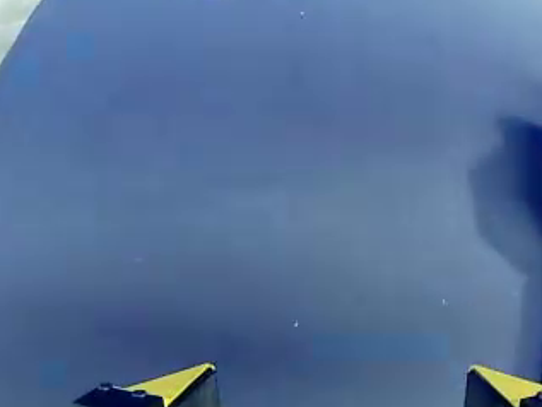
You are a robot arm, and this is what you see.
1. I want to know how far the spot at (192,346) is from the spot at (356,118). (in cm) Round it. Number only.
20
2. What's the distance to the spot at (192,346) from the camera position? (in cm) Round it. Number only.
22
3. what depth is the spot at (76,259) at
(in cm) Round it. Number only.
23
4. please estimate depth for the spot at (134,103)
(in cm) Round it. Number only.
27
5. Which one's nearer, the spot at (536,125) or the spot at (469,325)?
spot at (469,325)
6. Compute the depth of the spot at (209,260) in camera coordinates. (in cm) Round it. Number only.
23
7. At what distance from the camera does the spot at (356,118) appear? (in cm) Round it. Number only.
26
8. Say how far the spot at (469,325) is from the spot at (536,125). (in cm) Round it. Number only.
20
